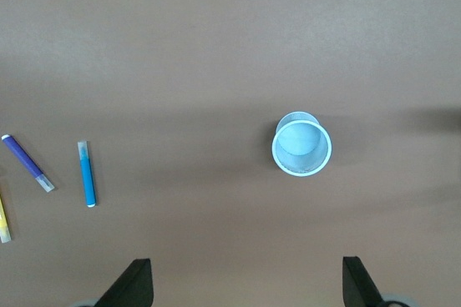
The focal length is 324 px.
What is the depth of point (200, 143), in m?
0.598
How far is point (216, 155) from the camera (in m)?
0.602
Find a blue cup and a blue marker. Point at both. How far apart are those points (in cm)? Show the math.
Blue cup: pixel (302, 146), depth: about 57.7 cm
Blue marker: pixel (87, 173), depth: about 61.5 cm
Offset in the image plane: about 41.0 cm
Depth offset = 61.5 - 57.7 = 3.8 cm
Total distance = sqrt(offset in the image plane^2 + depth offset^2) = sqrt(41.0^2 + 3.8^2) = 41.2 cm
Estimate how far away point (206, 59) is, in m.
0.559
